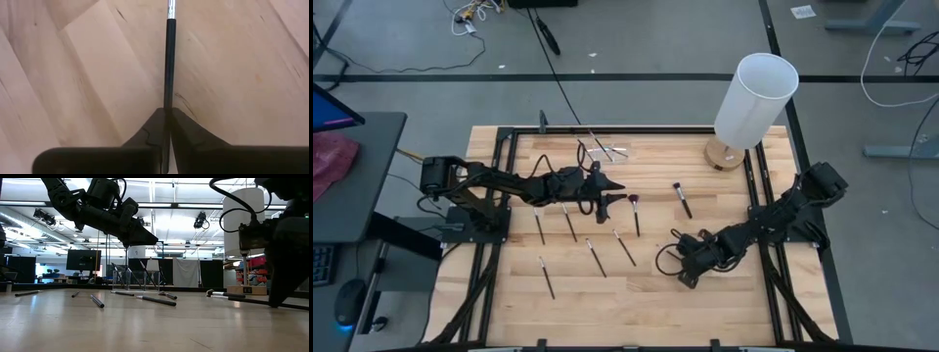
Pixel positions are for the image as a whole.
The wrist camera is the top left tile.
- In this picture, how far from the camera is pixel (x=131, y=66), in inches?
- About 4.6 in.
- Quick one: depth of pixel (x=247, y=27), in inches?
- About 4.0 in.
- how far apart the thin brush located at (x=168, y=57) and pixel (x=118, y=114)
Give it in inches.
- About 2.2 in.
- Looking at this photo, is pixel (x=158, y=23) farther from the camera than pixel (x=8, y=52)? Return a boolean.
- False
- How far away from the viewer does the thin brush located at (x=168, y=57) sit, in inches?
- About 4.2 in.
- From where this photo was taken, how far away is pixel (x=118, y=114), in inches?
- About 4.7 in.
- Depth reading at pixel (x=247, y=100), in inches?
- About 4.1 in.
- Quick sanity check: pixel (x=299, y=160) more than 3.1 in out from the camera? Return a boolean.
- False
